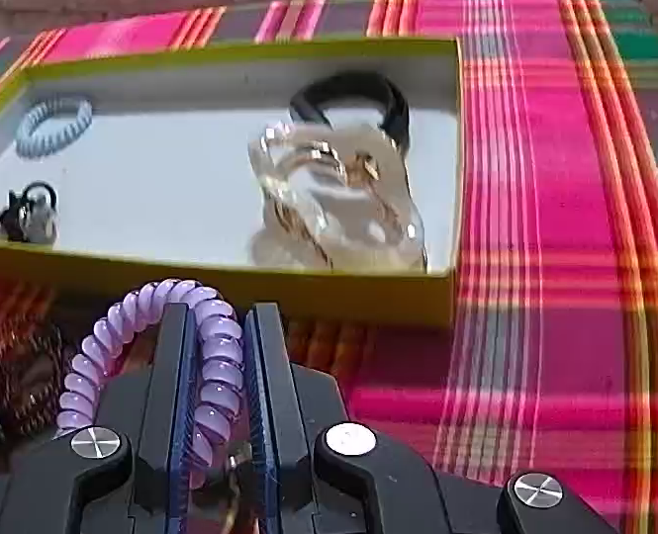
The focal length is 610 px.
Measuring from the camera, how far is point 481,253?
0.245m

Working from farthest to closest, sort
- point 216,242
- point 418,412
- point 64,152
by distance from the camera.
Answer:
point 64,152 > point 216,242 > point 418,412

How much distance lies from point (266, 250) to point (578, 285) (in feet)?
0.427

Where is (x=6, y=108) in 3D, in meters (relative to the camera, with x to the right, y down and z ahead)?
(-0.205, -0.098, 0.340)

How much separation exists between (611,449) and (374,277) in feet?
0.338

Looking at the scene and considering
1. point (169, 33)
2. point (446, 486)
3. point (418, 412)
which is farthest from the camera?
point (169, 33)

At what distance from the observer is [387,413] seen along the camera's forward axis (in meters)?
0.207

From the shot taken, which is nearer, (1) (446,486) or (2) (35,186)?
(1) (446,486)

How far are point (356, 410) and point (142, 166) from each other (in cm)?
17.9

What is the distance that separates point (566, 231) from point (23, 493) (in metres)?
0.231

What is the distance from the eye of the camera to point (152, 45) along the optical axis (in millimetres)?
401

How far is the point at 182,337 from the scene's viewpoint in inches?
4.27

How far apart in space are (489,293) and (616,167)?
96mm

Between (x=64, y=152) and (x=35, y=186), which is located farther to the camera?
(x=64, y=152)

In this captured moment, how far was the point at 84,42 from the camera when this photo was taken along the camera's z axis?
1.401 ft

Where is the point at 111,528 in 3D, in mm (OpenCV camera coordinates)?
(-25, 33, 66)

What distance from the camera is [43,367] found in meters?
0.228

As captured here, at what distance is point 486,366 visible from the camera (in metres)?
0.213

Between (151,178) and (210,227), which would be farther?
(151,178)

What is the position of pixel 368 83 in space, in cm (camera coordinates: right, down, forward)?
(2.2, -9.4, 30.7)

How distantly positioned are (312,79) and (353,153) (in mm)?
100

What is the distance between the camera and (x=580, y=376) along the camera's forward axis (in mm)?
204

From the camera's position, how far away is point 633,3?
348 mm
